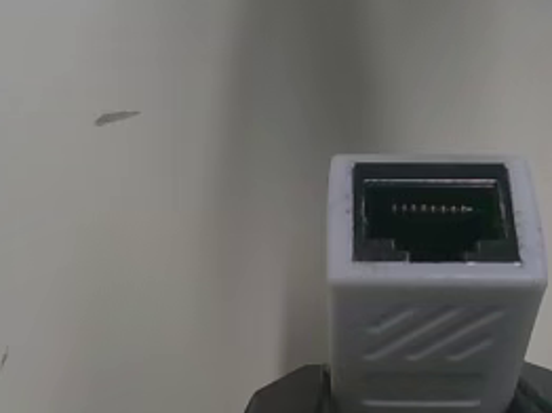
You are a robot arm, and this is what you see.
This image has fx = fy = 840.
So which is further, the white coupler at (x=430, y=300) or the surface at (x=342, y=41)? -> the surface at (x=342, y=41)
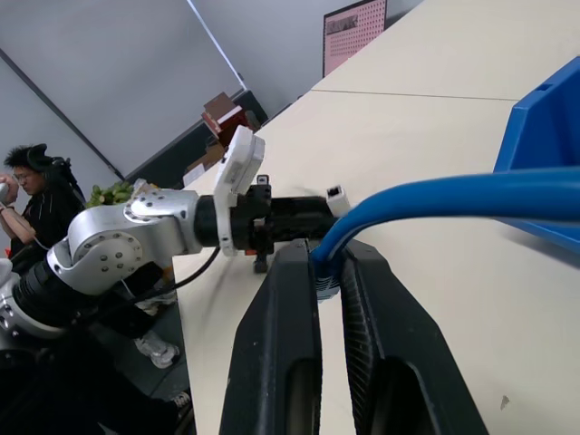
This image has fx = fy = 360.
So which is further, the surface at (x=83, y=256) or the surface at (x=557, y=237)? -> the surface at (x=83, y=256)
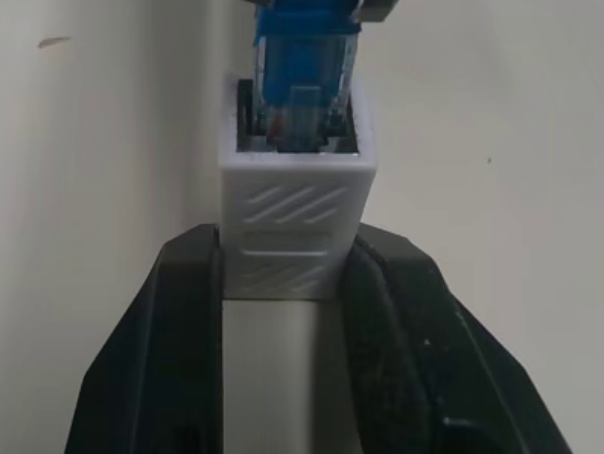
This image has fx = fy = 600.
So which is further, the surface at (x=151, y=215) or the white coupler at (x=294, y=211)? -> the surface at (x=151, y=215)
